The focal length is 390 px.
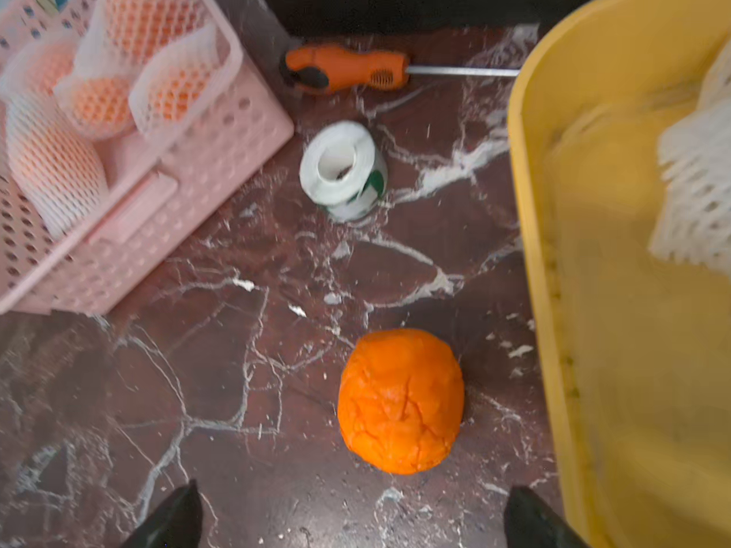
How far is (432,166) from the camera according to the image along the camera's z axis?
0.259m

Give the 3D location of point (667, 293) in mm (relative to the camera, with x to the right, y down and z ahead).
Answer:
(142, 9, 190)

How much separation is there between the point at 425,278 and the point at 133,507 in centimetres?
26.9

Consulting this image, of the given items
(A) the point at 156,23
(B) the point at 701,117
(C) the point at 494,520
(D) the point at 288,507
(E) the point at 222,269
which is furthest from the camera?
(A) the point at 156,23

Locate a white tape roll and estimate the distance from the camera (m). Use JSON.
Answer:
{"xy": [341, 169], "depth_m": 0.257}

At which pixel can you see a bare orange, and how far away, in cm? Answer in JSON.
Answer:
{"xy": [401, 399], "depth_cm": 17.0}

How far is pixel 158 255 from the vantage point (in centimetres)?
32.1

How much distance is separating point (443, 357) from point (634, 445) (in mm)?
93

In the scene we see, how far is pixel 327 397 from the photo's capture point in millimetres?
246

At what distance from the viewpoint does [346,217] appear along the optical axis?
26.8 centimetres

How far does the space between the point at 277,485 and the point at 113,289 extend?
210mm

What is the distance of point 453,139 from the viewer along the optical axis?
0.258 m

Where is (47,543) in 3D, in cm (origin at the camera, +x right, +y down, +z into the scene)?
(-26.4, 20.9, 30.5)

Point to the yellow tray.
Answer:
(554, 243)

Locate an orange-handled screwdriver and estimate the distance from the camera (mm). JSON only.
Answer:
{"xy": [347, 69], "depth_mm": 278}

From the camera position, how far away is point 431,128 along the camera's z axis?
266 mm

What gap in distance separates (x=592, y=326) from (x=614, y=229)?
4.8 centimetres

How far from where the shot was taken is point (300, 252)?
281mm

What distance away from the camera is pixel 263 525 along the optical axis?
0.241m

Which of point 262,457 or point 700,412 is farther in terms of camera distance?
point 262,457

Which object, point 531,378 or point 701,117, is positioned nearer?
point 701,117
